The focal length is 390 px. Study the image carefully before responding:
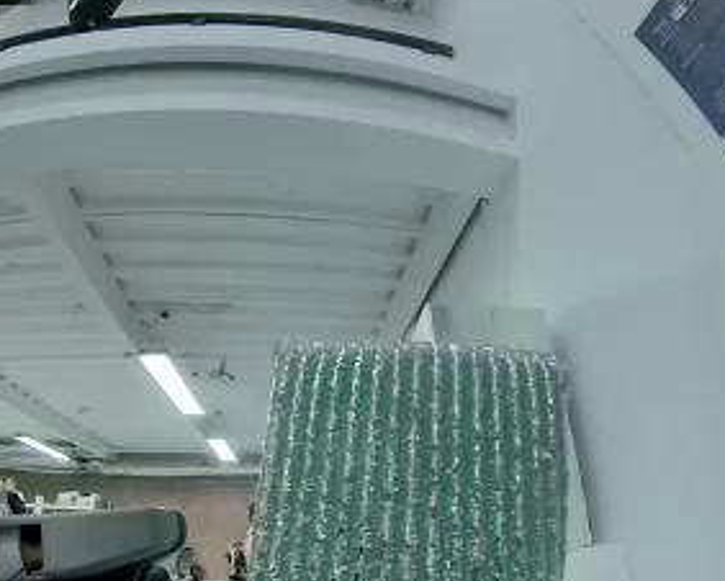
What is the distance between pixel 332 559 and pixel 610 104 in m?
1.323

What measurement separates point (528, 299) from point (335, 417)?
1.333m

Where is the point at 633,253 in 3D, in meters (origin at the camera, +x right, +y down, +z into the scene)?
(0.662, -0.128, 0.865)

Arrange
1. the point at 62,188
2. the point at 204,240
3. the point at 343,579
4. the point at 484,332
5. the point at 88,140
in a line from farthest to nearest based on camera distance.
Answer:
the point at 204,240
the point at 62,188
the point at 88,140
the point at 484,332
the point at 343,579

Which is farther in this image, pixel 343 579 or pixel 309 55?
pixel 309 55

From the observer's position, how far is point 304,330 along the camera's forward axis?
114.63 inches

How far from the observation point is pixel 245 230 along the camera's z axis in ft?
6.928

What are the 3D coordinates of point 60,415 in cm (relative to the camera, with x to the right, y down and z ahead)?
(-344.0, 116.5, 366.5)

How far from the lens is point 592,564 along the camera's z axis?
611 mm

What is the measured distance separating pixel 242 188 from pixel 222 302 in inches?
36.79

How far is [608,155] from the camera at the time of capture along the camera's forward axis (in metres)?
1.004

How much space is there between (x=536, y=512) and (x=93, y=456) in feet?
21.132

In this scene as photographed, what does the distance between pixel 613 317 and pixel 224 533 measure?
5480 millimetres

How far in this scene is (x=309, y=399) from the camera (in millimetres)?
112

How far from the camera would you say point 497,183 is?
159.5 centimetres

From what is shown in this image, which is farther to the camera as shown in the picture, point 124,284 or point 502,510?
point 124,284

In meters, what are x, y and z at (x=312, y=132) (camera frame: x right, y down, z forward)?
(-0.176, -0.560, 1.404)

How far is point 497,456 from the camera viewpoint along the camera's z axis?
9.4 cm

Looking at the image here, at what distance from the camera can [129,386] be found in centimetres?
324.9

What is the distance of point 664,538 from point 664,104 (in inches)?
39.19

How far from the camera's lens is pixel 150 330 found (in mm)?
2744

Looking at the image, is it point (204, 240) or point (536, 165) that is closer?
point (536, 165)

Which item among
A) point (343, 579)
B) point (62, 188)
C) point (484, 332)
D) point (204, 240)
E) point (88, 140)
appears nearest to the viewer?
point (343, 579)
